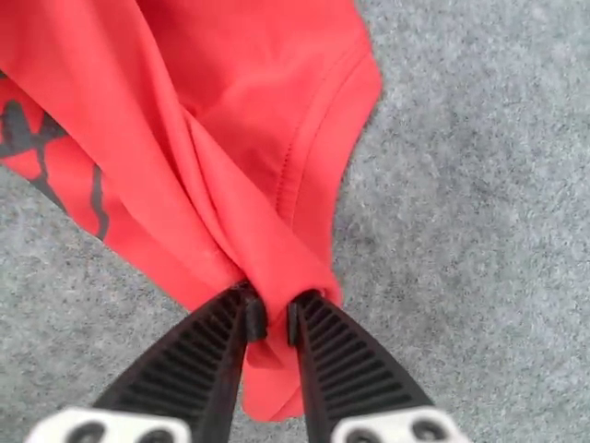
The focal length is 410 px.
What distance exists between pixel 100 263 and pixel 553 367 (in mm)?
255

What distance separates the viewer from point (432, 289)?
0.219 m

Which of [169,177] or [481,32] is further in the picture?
[481,32]

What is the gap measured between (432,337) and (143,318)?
0.481 feet

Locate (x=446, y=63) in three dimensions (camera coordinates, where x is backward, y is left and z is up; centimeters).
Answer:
(-20.1, -6.9, 7.6)

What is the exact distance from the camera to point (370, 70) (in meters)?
0.183

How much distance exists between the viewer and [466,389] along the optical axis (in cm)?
23.5

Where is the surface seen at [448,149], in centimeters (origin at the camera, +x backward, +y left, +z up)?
(-20.9, -7.2, 3.7)

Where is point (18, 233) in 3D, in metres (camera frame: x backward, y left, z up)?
(-0.167, 0.115, -0.004)

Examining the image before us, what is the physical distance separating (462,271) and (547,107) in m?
0.097

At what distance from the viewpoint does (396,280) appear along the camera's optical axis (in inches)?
8.39

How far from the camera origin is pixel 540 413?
0.824 ft

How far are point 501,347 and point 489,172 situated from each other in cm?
10.0

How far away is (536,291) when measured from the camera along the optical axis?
0.776 feet

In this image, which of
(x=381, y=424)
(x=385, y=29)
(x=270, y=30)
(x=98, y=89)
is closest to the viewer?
(x=381, y=424)

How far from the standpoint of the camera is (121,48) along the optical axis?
0.135 m

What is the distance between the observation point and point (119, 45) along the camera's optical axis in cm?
13.5

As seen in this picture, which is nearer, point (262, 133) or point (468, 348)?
point (262, 133)

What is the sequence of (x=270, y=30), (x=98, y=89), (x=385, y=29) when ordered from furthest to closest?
(x=385, y=29)
(x=270, y=30)
(x=98, y=89)

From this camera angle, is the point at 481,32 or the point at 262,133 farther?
the point at 481,32

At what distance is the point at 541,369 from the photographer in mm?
246

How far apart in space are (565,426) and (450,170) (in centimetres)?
18.4

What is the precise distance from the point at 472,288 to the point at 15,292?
0.709 feet
